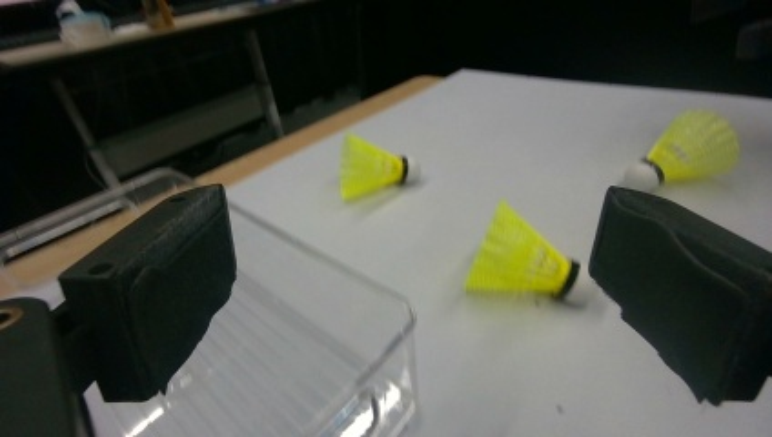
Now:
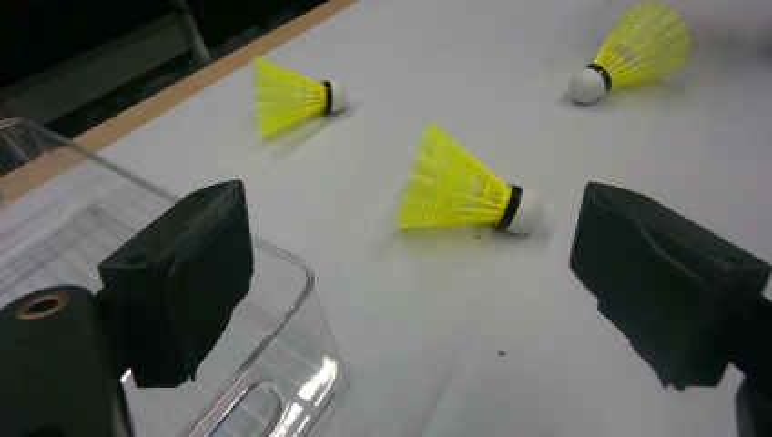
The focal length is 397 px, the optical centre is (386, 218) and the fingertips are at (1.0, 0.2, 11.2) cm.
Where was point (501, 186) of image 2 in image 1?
[561, 260]
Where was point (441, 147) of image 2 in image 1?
[509, 221]
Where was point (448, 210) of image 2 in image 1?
[512, 276]
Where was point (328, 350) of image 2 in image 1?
[410, 385]
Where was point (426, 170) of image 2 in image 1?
[496, 239]
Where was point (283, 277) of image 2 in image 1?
[382, 313]
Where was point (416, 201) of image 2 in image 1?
[485, 265]
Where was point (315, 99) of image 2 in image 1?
[393, 171]
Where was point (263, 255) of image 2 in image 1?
[361, 291]
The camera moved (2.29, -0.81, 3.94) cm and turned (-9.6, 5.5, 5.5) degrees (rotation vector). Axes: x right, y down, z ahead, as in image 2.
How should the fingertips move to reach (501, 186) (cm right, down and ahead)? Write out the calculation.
In image 1: (561, 260)
Lens distortion: small, but there's too little parallax to triangulate reliably
Depth by eye ~ 22.1 cm
Right of the camera = (x - centre x) * depth / focal length = (501 - 386) * 22.1 / 397 = 6.4 cm
Down from the camera = (y - centre y) * depth / focal length = (186 - 218) * 22.1 / 397 = -1.8 cm
Offset = (right, down, depth) - fingertips = (6.4, -1.8, 22.1) - (1.0, 0.2, 11.2) = (5.4, -2.0, 10.9) cm
Between the fingers? no
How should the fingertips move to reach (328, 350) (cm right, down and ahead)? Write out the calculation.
In image 1: (410, 385)
Lens distortion: small
Corrected for the turn = (410, 385) rotated by (9.6, -5.5, -5.5) degrees = (384, 310)
Disparity in x = 384 - 328 = 56 px
Pixels from centre = 384 - 386 = -2 px
Depth = (focal length * move right - pixels from centre * move ahead) / disparity = (397 * 2.29 - (-2) * 3.94) / 56 = (909.13 - (-7.88)) / 56 = 917.01 / 56 = 16.4 cm
Right of the camera = (x - centre x) * depth / focal length = (328 - 386) * 16.4 / 397 = -2.4 cm
Down from the camera = (y - centre y) * depth / focal length = (350 - 218) * 16.4 / 397 = 5.5 cm
Offset = (right, down, depth) - fingertips = (-2.4, 5.5, 16.4) - (1.0, 0.2, 11.2) = (-3.4, 5.3, 5.2) cm
Between the fingers? no
